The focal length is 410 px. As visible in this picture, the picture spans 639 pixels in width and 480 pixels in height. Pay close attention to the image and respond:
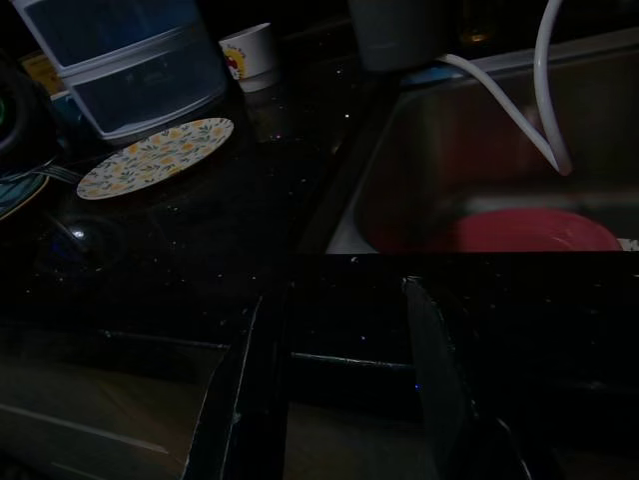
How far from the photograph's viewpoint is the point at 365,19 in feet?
1.630

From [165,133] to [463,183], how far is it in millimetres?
424

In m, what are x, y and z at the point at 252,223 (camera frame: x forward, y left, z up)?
(0.294, 0.049, 0.006)

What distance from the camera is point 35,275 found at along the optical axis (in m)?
0.331

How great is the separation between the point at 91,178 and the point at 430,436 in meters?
0.534

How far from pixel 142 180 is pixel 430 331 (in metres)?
0.430

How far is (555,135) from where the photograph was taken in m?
0.348

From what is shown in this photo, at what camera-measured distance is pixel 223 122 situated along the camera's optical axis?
1.700 feet

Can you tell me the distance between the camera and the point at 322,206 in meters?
0.311

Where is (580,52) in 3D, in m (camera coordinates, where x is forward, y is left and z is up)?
(0.457, -0.301, 0.206)

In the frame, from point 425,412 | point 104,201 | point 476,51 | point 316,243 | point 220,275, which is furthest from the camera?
point 476,51

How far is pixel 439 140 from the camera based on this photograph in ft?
1.706

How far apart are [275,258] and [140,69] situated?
1.561 feet

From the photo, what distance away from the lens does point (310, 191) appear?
12.20 inches

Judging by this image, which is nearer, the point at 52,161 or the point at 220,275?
the point at 220,275

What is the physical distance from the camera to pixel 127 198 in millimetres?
421

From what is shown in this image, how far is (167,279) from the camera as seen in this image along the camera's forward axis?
0.266m

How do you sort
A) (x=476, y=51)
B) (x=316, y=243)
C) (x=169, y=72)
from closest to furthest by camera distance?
(x=316, y=243)
(x=476, y=51)
(x=169, y=72)

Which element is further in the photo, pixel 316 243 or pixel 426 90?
pixel 426 90

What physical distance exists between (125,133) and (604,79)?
2.125 ft

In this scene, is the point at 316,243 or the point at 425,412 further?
the point at 316,243

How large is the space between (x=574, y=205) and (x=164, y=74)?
0.599 metres

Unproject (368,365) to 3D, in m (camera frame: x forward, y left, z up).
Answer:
(0.164, -0.020, -0.055)
